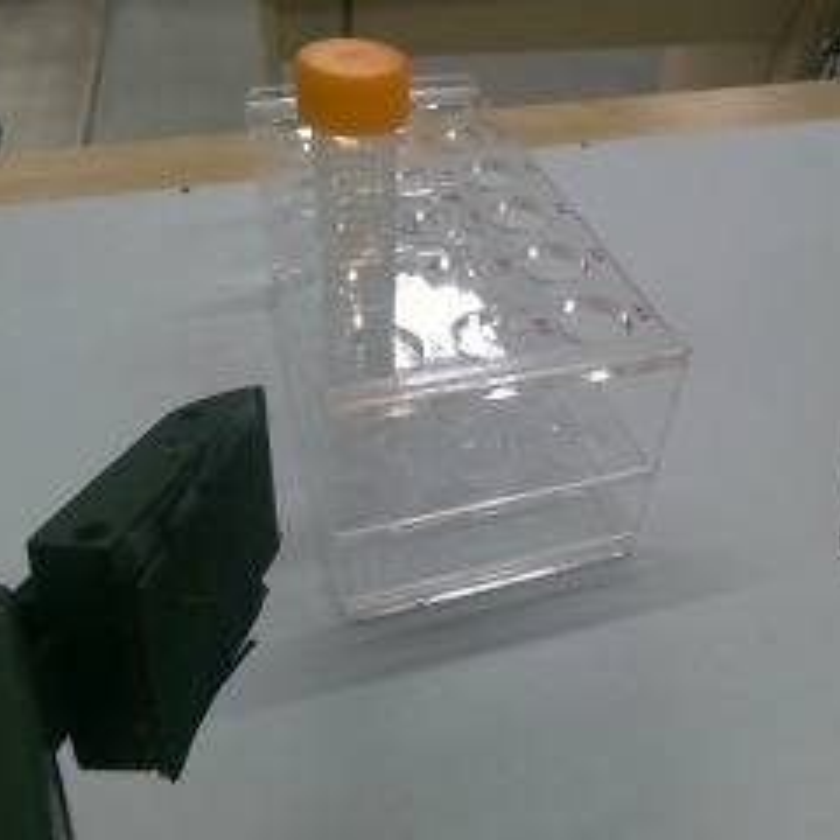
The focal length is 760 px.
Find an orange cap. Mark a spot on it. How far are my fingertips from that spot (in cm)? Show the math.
Where the fingertips would meet: at (550, 433), depth ≈ 11.2 cm
Orange cap: at (351, 71), depth ≈ 13.4 cm
Ahead = object depth - fingertip depth = 13.4 - 11.2 = 2.2 cm
Right of the fingertips ≈ -3.3 cm
Down from the fingertips ≈ -6.4 cm
Total distance = sqrt(ahead^2 + right^2 + down^2) = sqrt(2.2^2 + (-3.3)^2 + (-6.4)^2) = 7.5 cm
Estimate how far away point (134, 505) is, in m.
0.069
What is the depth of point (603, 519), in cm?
19.7
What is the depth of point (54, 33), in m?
2.411
